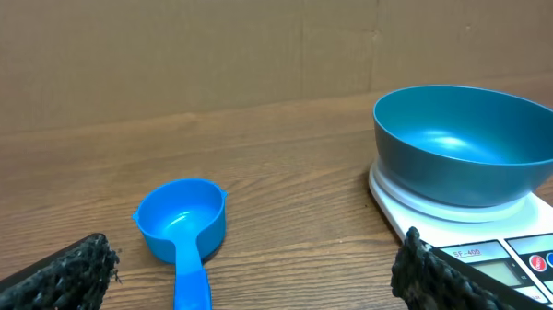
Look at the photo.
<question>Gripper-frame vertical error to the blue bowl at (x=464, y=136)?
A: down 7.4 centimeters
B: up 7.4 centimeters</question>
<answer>A</answer>
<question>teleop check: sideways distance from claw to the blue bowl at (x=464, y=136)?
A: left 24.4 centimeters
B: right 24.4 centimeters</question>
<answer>B</answer>
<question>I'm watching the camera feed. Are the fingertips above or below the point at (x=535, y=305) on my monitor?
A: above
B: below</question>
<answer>A</answer>
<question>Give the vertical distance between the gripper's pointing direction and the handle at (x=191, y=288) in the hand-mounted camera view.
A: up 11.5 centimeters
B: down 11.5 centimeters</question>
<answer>B</answer>
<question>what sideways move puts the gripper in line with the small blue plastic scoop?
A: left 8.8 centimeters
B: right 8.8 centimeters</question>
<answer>A</answer>
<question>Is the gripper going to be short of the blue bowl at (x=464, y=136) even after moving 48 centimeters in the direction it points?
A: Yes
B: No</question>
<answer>B</answer>
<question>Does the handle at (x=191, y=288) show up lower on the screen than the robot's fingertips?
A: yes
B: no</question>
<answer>A</answer>
